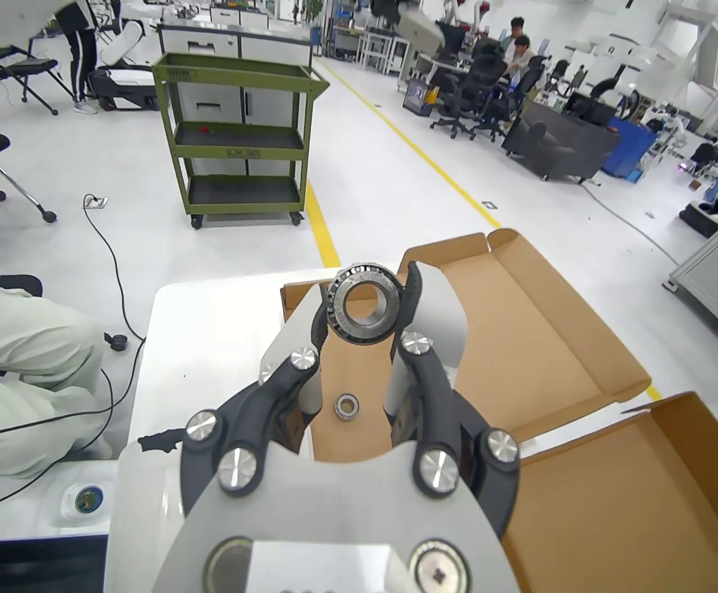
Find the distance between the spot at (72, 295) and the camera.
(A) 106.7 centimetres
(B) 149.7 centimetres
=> (A)
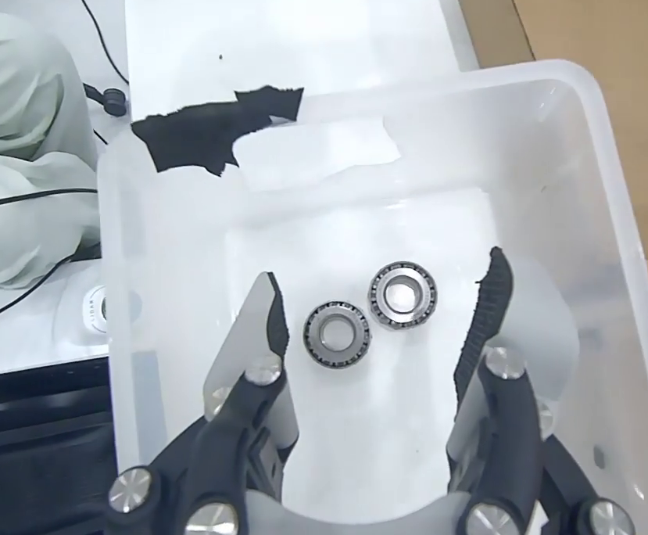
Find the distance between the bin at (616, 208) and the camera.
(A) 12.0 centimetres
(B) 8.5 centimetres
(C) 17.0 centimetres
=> (A)
